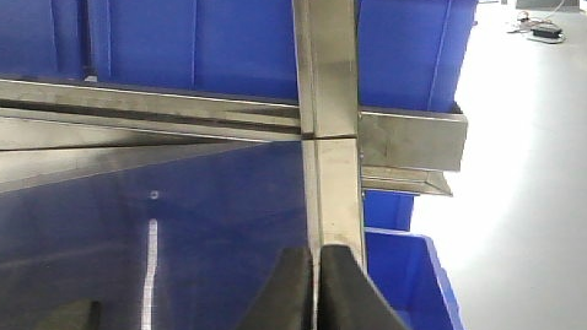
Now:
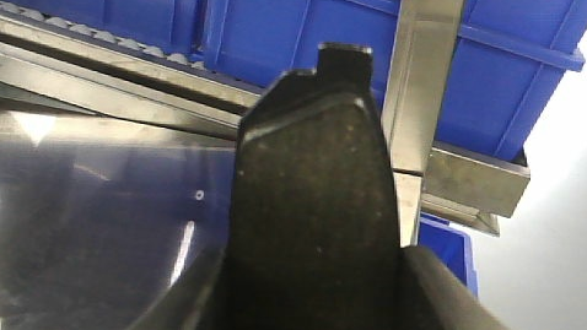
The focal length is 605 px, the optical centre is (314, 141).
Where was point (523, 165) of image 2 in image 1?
[458, 113]
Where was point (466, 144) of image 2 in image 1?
[395, 104]
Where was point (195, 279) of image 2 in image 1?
on the gripper
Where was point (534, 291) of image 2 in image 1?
[511, 295]
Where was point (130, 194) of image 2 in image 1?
[20, 211]
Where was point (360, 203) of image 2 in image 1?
moved
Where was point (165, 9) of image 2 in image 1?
[44, 35]
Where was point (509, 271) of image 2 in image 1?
[481, 281]
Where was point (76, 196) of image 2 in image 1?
out of view
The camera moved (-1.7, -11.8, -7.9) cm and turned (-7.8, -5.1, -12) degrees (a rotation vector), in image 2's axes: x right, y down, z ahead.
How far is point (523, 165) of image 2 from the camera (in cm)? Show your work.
Match in image 1: (458, 113)
Lens distortion: small
Corrected for the turn = (458, 113) rotated by (7.8, 5.1, 12) degrees = (530, 66)
Disparity in y = 66 - 165 = -99 px
Pixels from centre = 66 - 141 = -75 px
Depth = (focal length * move down - pixels from centre * move ahead) / disparity = (605 * (-11.8) - (-75) * (-7.9)) / (-99) = (-7139 - 592.5) / (-99) = -7731.5 / (-99) = 78.1 cm
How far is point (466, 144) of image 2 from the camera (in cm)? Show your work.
Match in image 1: (395, 104)
Lens distortion: small
Corrected for the turn = (395, 104) rotated by (7.8, 5.1, 12) degrees = (467, 44)
Disparity in y = 44 - 144 = -100 px
Pixels from centre = 44 - 141 = -97 px
Depth = (focal length * move down - pixels from centre * move ahead) / disparity = (605 * (-11.8) - (-97) * (-7.9)) / (-100) = (-7139 - 766.3) / (-100) = -7905.3 / (-100) = 79.1 cm
